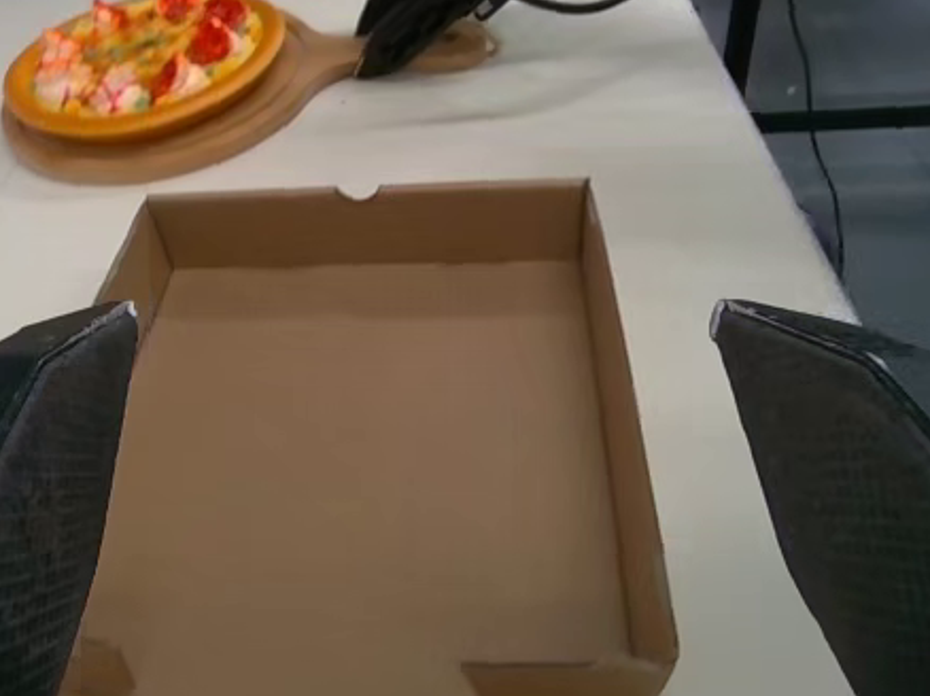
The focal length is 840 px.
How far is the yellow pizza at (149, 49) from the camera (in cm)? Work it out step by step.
Real size ≈ 14.2 cm
Endpoints: (33, 74), (261, 26)
Apparent size = √((261 - 33)² + (74 - 26)²) = 233 px
Distance from the camera = focal length × real size / apparent size = 840 × 14.2 / 233 = 51.2 cm
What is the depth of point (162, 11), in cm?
52.5
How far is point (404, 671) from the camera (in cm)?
24.6
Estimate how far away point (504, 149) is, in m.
0.436
